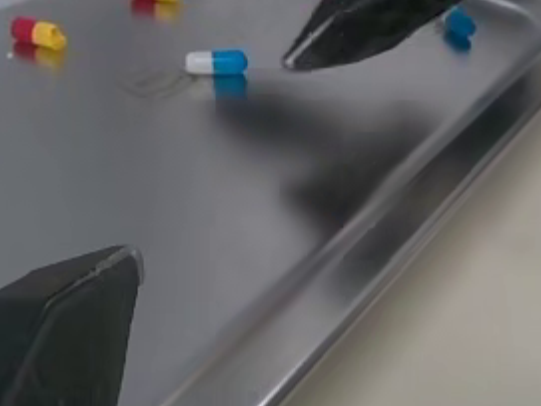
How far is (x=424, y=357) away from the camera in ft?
0.497

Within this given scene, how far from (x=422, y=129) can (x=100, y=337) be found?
0.145 metres

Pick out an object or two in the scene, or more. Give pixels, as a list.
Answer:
- blue capsule (458,25)

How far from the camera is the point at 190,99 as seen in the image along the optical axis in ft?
0.750

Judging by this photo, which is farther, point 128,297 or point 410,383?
point 410,383

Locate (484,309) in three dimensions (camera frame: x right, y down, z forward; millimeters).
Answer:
(45, 22, 162)

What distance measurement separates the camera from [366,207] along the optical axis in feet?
0.624

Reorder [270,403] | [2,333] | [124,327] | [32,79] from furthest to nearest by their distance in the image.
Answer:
[32,79] → [270,403] → [124,327] → [2,333]

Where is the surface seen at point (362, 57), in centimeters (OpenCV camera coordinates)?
(2.5, -3.8, 20.6)

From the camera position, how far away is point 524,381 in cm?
14.7

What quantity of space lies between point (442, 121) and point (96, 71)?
0.103 metres

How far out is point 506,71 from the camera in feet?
0.790

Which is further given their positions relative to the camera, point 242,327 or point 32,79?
point 32,79

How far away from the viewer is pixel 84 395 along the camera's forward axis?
83mm

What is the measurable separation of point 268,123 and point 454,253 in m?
0.069

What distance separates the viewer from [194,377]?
147 millimetres

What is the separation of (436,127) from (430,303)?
6.9 cm

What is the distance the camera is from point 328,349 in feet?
0.439
